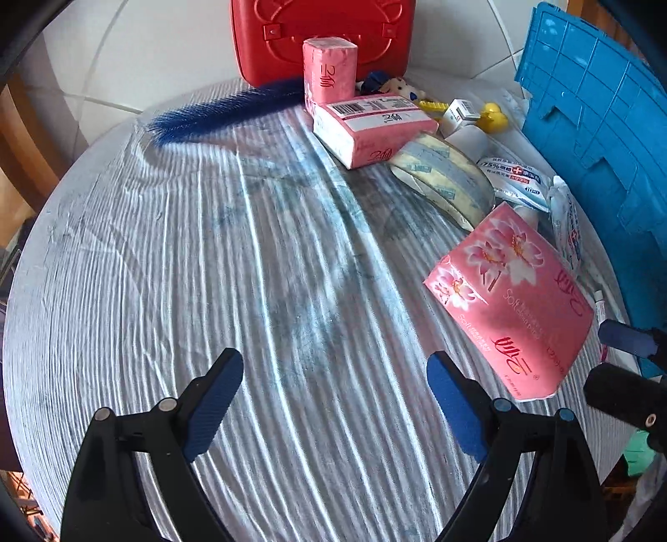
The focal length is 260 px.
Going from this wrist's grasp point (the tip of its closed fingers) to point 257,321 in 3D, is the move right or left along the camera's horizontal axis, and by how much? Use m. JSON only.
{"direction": "left", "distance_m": 0.053}

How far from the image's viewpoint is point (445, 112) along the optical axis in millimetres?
256

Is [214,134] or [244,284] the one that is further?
[214,134]

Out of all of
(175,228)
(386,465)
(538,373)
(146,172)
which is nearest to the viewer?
(538,373)

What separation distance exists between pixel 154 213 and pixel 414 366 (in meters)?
0.289

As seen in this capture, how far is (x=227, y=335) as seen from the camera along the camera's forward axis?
0.557ft

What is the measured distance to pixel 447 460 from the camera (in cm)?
13.2

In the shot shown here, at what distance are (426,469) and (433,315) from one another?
0.376ft

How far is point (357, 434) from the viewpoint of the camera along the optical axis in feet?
0.471

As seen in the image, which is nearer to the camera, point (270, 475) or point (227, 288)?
point (270, 475)

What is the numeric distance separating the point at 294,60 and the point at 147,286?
0.366 meters

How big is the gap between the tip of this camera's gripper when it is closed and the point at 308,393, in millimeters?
49

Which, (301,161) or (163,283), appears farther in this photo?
(301,161)

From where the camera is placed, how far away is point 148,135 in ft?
1.018

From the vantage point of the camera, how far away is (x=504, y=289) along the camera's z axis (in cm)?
12.4

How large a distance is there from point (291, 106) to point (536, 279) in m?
0.369

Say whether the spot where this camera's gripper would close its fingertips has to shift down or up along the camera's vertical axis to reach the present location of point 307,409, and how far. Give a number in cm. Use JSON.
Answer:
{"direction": "down", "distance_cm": 5.0}

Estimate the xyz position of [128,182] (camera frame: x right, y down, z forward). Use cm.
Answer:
(-28.2, -13.4, 25.2)

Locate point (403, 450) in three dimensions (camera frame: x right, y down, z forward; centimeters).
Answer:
(4.8, 11.5, 13.8)

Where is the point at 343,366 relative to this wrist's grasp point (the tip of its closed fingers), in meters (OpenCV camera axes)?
(0.008, 0.024, 0.033)

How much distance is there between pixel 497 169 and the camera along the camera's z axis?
8.36 inches

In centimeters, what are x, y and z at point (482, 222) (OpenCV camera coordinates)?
(9.6, -3.6, 13.9)

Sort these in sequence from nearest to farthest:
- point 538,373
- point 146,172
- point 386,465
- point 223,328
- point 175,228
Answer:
point 538,373
point 386,465
point 223,328
point 175,228
point 146,172

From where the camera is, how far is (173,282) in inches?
7.34

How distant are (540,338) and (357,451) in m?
0.135

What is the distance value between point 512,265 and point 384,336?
9.9 centimetres

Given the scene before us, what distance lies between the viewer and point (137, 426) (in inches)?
2.15
